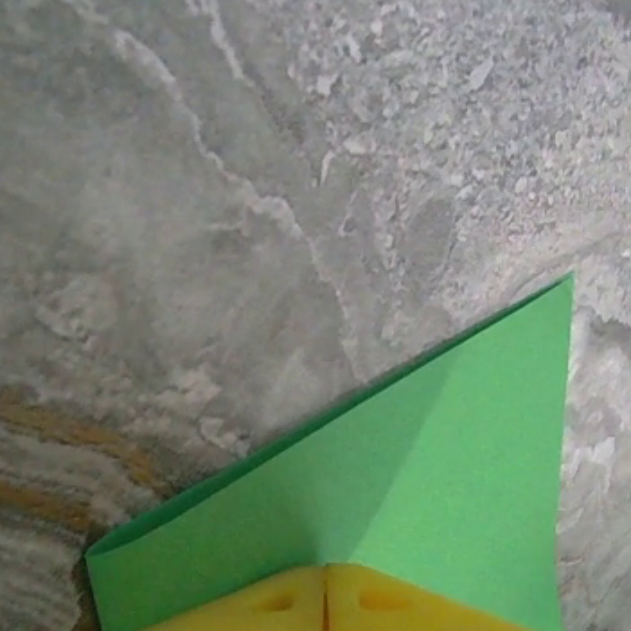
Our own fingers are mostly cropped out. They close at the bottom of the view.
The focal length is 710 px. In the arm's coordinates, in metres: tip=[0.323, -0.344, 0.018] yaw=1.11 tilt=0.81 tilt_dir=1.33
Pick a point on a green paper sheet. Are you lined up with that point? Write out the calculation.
Green paper sheet: at (423, 480)
Where the gripper would land, going straight down: (310, 596)
Error right in the image: about 0.022 m
Error up in the image: about 0.010 m
Image right, in the arm's axes = (cos(yaw), sin(yaw)) = (cos(1.11), sin(1.11)) = (0.445, 0.896)
Image up, in the arm's axes = (-sin(yaw), cos(yaw)) = (-0.896, 0.445)
Move = error right * image right + error up * image up = 0.022 * (0.445, 0.896) + 0.010 * (-0.896, 0.445) = (0.001, 0.024) m
New position = tip + move = (0.323, -0.344) + (0.001, 0.024) = (0.324, -0.320) m
Distance to move = sqrt(0.001^2 + 0.024^2) = 0.024 m
Lined up (within 0.02 m)? 0.024 >= 0.02, so no
